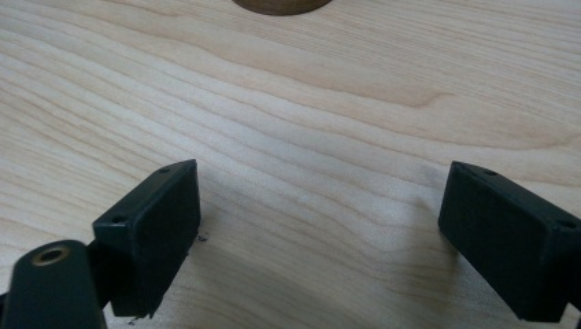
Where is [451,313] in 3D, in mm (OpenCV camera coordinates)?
(49, 46, 91)

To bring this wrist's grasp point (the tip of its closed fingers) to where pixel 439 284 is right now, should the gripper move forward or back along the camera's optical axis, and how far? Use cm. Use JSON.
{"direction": "back", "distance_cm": 1.8}

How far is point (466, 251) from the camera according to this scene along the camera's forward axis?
0.258 ft

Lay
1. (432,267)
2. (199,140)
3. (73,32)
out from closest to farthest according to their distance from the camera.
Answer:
(432,267) < (199,140) < (73,32)

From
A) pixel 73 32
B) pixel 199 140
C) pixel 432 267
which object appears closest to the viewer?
pixel 432 267

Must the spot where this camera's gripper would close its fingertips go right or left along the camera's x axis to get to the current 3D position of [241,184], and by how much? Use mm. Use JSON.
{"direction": "left", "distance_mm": 27}

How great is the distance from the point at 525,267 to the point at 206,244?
8.7 centimetres

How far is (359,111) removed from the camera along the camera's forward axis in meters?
0.12

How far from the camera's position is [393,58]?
136 mm

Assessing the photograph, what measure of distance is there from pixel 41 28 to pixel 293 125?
0.14m

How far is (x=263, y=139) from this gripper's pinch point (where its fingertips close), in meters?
0.03

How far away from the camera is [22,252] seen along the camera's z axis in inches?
3.95

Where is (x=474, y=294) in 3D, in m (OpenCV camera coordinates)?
(0.058, 0.041, 0.093)

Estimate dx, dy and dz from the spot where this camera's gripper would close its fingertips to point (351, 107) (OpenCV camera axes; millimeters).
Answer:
(17, -30, 12)

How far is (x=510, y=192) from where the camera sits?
0.224 feet

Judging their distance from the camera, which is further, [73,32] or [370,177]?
[73,32]

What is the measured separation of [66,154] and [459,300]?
151 millimetres

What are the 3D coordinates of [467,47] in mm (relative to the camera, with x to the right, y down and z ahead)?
(84, -55, 139)

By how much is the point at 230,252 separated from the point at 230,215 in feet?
0.04

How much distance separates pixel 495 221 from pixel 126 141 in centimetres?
12.6

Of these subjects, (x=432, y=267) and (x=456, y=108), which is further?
(x=456, y=108)

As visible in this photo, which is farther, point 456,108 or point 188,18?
point 188,18

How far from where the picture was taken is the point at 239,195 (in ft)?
0.35

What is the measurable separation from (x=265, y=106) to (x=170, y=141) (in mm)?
41

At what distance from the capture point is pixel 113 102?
0.13m

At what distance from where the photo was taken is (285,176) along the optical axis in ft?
0.36

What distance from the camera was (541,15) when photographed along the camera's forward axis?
14.9 cm
